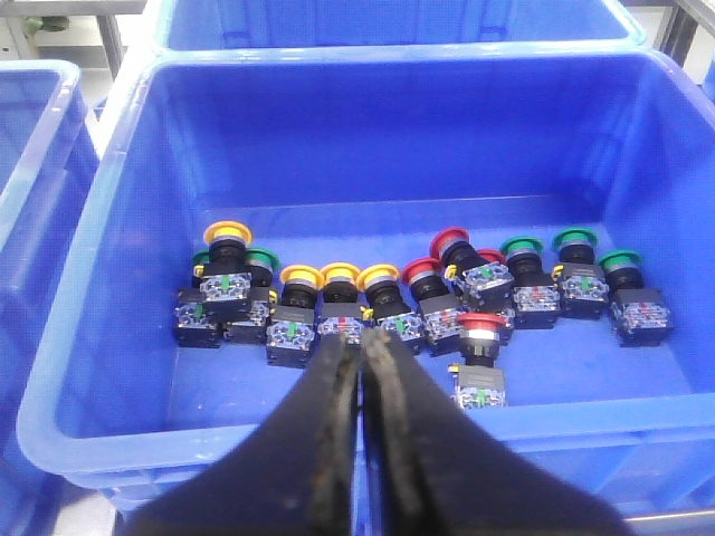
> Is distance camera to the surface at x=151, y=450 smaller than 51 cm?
yes
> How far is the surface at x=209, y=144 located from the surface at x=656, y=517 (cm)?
around 43.6 cm
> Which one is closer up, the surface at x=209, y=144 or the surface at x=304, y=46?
the surface at x=209, y=144
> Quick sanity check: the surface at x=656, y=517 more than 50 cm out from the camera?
no
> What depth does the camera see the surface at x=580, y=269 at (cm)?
around 46.9 cm
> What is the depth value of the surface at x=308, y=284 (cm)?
around 45.1 cm
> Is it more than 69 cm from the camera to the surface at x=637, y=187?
no
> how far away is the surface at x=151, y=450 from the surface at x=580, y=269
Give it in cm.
around 37.0 cm
